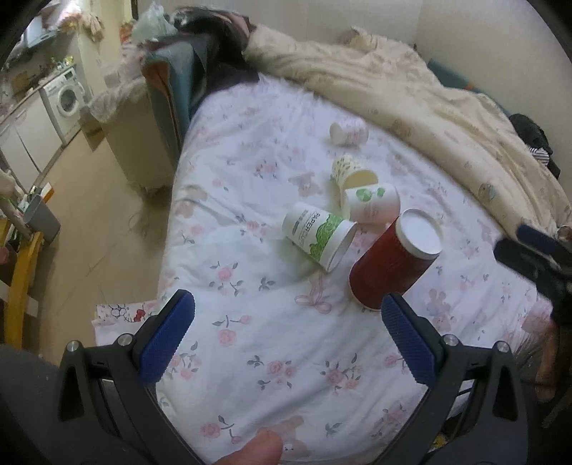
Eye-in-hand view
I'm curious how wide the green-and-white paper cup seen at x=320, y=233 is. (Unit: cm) The true width of the green-and-white paper cup seen at x=320, y=233 is 5.7 centimeters.
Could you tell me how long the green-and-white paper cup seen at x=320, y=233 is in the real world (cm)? Along its longest axis, the green-and-white paper cup seen at x=320, y=233 measures 9.6 centimeters.
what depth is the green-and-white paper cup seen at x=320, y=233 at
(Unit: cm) The picture puts the green-and-white paper cup seen at x=320, y=233 at a depth of 25.4 centimeters.
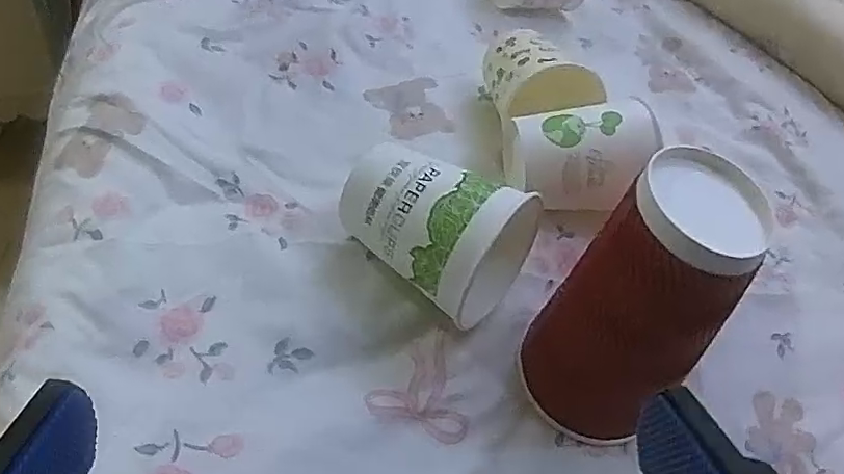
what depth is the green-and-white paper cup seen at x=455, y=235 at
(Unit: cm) The picture puts the green-and-white paper cup seen at x=455, y=235 at a depth of 27.2 centimeters.
